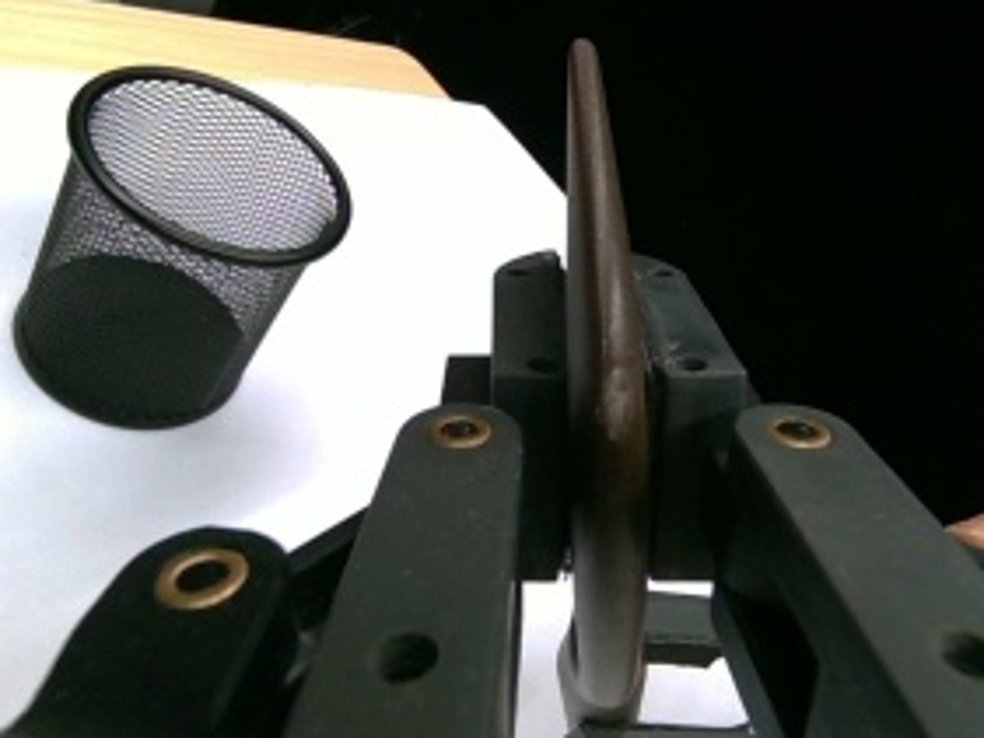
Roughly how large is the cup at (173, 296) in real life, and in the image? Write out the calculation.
Physical size ≈ 12.7 cm
Edge pixels: (139, 427), (230, 86)
Size in pixels = √((230 - 139)² + (427 - 86)²) = 353 px
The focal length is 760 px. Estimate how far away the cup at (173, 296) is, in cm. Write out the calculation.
Depth = focal length · physical size / size in pixels = 760 · 12.7 / 353 = 27.3 cm
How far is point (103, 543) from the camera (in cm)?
24.3
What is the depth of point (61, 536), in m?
0.237
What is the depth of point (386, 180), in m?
0.479
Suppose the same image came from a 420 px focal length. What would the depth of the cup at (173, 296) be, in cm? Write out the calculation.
Depth = focal length · physical size / size in pixels = 420 · 12.7 / 353 = 15.1 cm
